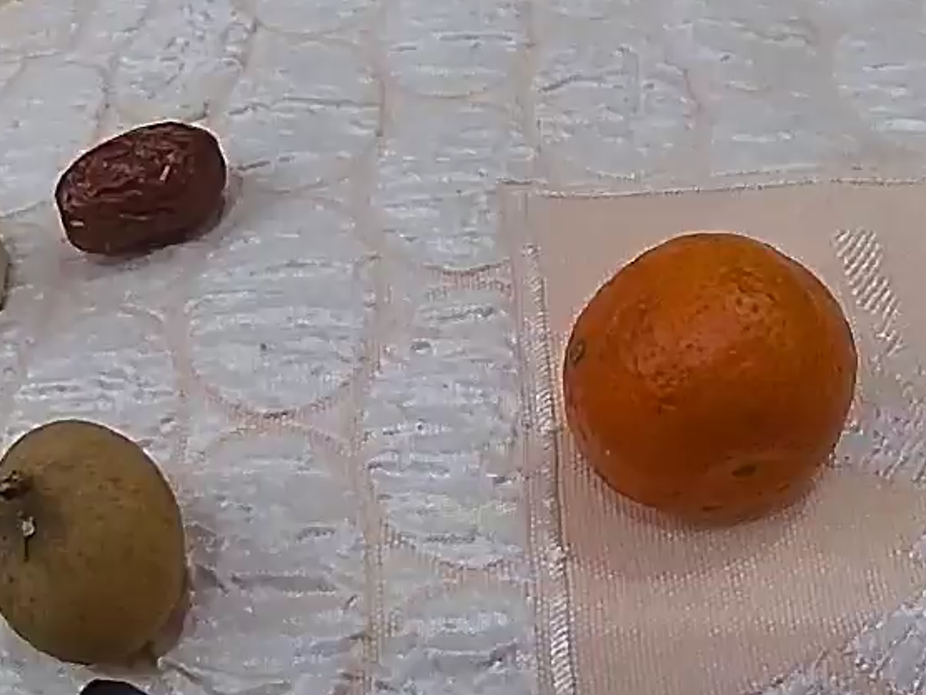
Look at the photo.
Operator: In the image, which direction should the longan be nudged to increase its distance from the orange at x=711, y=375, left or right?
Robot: left
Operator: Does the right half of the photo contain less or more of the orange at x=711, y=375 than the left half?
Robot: more
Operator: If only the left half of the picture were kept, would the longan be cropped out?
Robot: no
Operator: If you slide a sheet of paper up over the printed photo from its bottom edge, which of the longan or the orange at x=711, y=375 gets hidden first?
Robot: the longan
